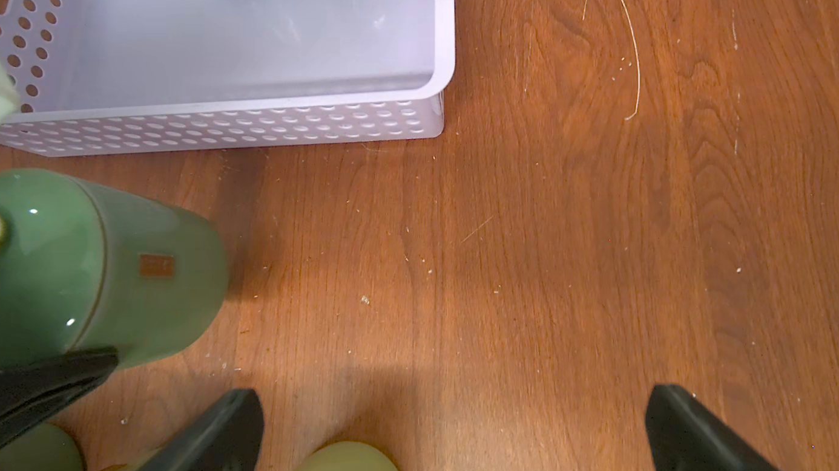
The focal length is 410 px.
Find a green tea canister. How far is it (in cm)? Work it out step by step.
Pixel: (64, 276)
Edges: (59, 174), (66, 352)
Size in pixels = sqrt((66 - 59)^2 + (352 - 174)^2) = 178 px
Physical size ≈ 6.4 cm
Distance = focal length * physical size / size in pixels = 410 * 6.4 / 178 = 14.7 cm
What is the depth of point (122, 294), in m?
0.16
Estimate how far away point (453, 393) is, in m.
0.25
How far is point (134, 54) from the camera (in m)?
0.33
